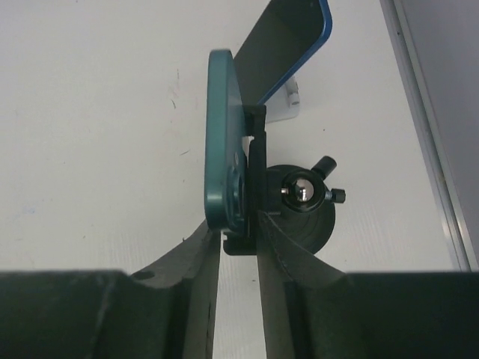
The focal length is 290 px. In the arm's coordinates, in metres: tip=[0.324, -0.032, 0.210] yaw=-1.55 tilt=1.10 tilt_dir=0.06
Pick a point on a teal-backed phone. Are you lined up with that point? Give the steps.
Teal-backed phone: at (222, 134)
Going straight down, the gripper lands at: (237, 217)
Gap right in the picture: about -0.001 m
Gap up in the picture: about 0.024 m
Picture right, in the arm's axes = (cos(yaw), sin(yaw)) = (cos(-1.55), sin(-1.55)) = (0.021, -1.000)
Picture up, in the arm's axes = (-sin(yaw), cos(yaw)) = (1.000, 0.021)
Move = gap right * picture right + gap up * picture up = -0.001 * (0.021, -1.000) + 0.024 * (1.000, 0.021) = (0.024, 0.002) m
Target = tip + move = (0.324, -0.032) + (0.024, 0.002) = (0.348, -0.030) m
Length of the move = sqrt(0.024^2 + 0.002^2) = 0.024 m
Lined up (within 0.02 m)? 0.024 >= 0.02, so no
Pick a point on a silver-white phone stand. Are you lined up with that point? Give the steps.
Silver-white phone stand: at (288, 105)
Going straight down, the gripper lands at: (237, 217)
Gap right in the picture: about 0.046 m
Gap up in the picture: about 0.158 m
Picture right, in the arm's axes = (cos(yaw), sin(yaw)) = (cos(-1.55), sin(-1.55)) = (0.021, -1.000)
Picture up, in the arm's axes = (-sin(yaw), cos(yaw)) = (1.000, 0.021)
Move = gap right * picture right + gap up * picture up = 0.046 * (0.021, -1.000) + 0.158 * (1.000, 0.021) = (0.159, -0.043) m
Target = tip + move = (0.324, -0.032) + (0.159, -0.043) = (0.483, -0.075) m
Length of the move = sqrt(0.159^2 + (-0.043)^2) = 0.165 m
Lined up (within 0.02 m)? 0.165 >= 0.02, so no
